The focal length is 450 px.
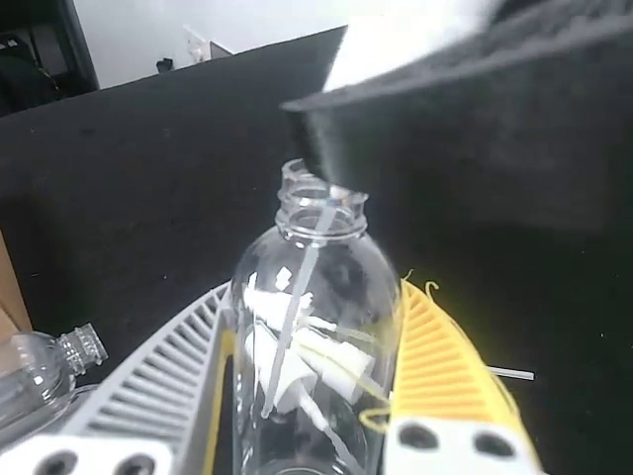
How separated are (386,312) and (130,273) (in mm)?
208

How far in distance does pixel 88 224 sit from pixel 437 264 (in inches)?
9.13

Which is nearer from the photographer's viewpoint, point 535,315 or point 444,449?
point 444,449

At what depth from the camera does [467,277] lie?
27.0cm

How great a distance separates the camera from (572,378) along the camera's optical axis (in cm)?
22.0

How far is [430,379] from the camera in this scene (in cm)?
8.7

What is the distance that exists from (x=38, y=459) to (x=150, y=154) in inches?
13.12

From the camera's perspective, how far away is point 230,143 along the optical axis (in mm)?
386

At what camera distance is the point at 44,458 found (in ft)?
0.216

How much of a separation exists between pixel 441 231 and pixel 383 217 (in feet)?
0.131

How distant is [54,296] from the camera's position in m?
0.258

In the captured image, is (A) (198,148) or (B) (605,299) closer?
(B) (605,299)

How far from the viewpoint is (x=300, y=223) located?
10.3 cm

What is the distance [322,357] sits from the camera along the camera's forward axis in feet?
0.326

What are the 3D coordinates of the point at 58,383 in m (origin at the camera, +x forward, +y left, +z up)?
(0.191, 0.104, -0.065)

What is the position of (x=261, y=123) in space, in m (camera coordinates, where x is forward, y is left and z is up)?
(0.413, 0.039, 0.098)

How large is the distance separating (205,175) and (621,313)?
28.6cm

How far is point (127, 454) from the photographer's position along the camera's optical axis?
6.9 centimetres

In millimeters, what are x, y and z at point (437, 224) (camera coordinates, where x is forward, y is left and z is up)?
(307, -91, 4)

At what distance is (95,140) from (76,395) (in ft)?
0.865

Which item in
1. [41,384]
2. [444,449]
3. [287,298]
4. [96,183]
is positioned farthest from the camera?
[96,183]

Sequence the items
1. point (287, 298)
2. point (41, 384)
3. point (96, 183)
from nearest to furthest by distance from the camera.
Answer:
point (287, 298), point (41, 384), point (96, 183)

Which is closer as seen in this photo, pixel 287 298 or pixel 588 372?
pixel 287 298
